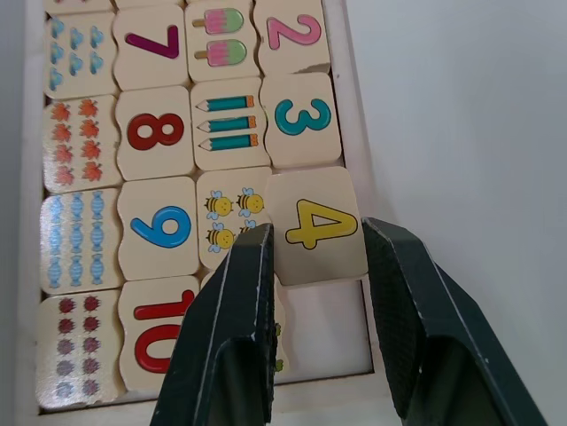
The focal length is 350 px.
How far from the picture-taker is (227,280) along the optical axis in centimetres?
7.2

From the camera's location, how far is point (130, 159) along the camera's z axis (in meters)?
0.13

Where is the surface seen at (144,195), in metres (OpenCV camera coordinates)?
(-0.050, -0.006, 0.123)

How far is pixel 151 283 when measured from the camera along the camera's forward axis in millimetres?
119

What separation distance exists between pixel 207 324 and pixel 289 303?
0.06m

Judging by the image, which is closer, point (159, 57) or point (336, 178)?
point (336, 178)

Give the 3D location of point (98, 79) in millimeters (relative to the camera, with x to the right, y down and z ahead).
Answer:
(-71, -51, 131)

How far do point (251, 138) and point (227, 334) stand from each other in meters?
0.08

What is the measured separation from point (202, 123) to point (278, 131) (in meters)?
0.03

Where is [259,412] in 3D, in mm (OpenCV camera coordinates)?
(-5, 41, 69)

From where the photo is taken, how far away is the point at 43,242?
12.1cm

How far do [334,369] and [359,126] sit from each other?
3.48 inches

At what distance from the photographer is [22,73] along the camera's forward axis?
13.4 cm

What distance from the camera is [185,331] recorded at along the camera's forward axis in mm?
62

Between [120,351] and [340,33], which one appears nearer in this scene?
[120,351]

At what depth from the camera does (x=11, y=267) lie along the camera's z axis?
0.12 meters

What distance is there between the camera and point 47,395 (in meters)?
0.11

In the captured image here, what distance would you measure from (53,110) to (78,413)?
108mm

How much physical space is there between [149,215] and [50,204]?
0.120 ft

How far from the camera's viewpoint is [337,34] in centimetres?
13.6

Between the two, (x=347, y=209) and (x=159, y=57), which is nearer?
(x=347, y=209)
